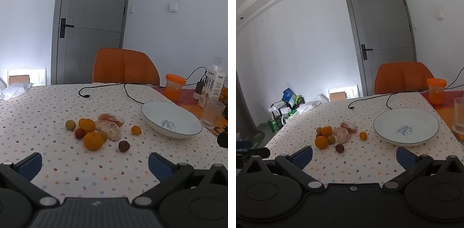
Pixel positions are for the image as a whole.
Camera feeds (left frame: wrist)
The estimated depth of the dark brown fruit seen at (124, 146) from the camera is 35.1 cm.
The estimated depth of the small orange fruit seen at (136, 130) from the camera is 42.2 cm.
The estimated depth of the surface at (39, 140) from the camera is 34.1 cm.
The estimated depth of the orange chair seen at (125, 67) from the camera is 103.7 cm.
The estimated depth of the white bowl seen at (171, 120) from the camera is 52.4 cm.
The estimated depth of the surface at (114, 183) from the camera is 27.6 cm.
